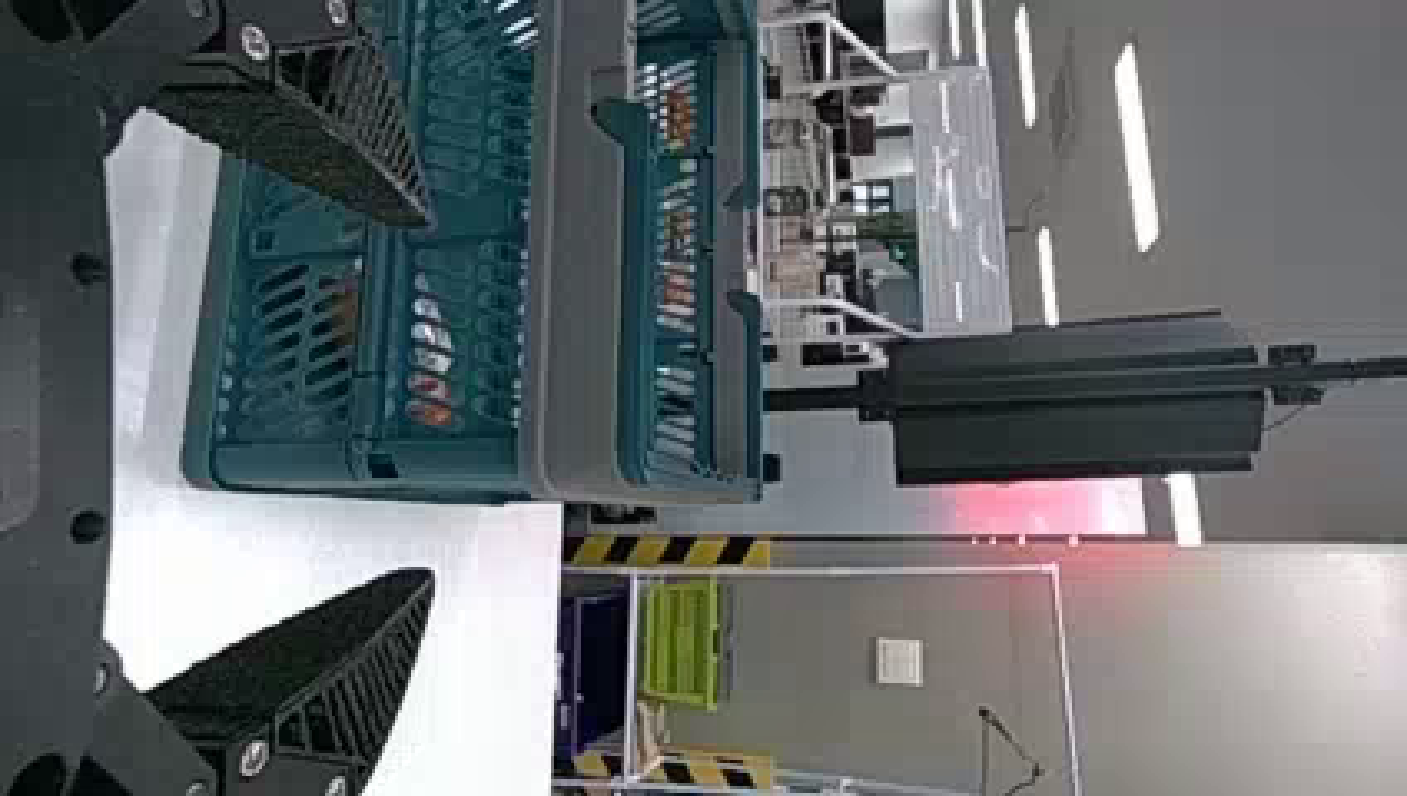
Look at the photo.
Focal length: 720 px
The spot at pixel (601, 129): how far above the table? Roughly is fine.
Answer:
22 centimetres
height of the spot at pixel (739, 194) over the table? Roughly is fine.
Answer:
22 centimetres
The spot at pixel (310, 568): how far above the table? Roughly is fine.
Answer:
0 centimetres
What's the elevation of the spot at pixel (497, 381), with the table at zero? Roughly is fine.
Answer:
17 centimetres
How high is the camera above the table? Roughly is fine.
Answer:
35 centimetres
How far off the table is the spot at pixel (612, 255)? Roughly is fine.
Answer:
23 centimetres
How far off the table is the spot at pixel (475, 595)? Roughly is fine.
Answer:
0 centimetres
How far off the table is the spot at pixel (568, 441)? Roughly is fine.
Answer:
21 centimetres
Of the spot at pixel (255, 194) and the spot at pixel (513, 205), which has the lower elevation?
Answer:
the spot at pixel (255, 194)
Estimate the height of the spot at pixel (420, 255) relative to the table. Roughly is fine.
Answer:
12 centimetres
